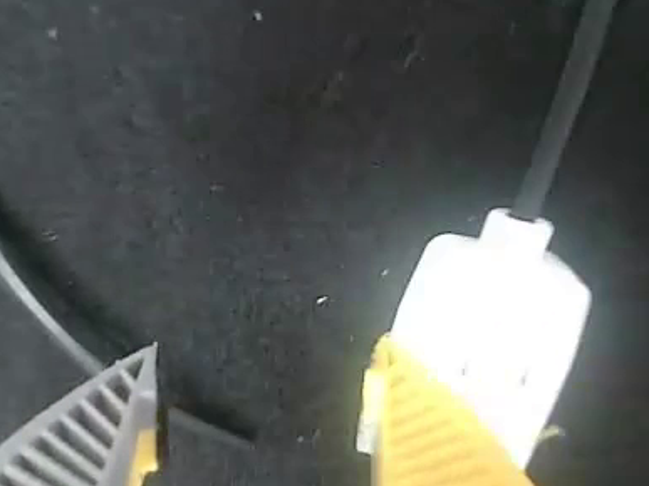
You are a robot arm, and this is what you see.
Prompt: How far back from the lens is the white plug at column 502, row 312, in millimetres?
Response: 144 millimetres

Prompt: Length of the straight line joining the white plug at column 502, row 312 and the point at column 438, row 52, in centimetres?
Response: 4.9 centimetres

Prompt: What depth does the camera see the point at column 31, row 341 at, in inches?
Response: 6.0 inches

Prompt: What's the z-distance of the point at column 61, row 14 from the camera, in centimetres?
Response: 13.1 centimetres

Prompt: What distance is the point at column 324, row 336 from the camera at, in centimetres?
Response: 16.0 centimetres

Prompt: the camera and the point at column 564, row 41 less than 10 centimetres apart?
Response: no

